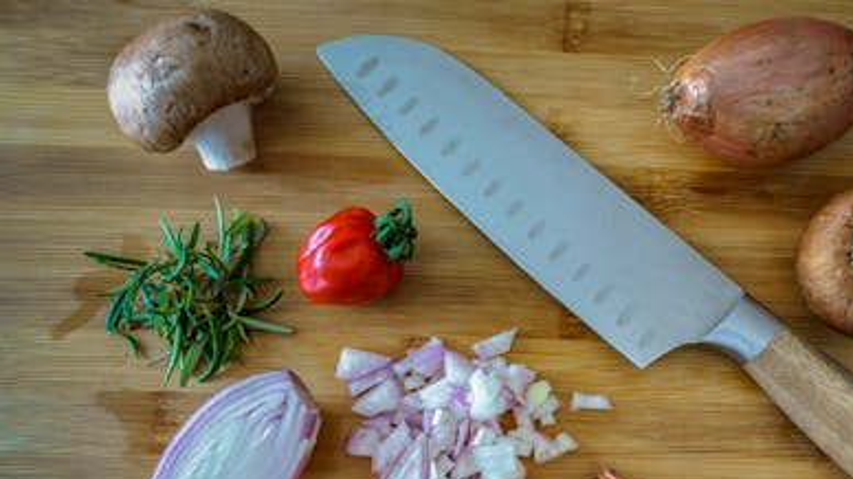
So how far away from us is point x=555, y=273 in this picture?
0.437 meters

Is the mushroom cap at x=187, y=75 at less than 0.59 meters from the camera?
yes

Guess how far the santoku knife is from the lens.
0.435 meters

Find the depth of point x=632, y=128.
0.456 meters

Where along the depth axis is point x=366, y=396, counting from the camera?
0.435 meters

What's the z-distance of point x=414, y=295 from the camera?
0.444 meters

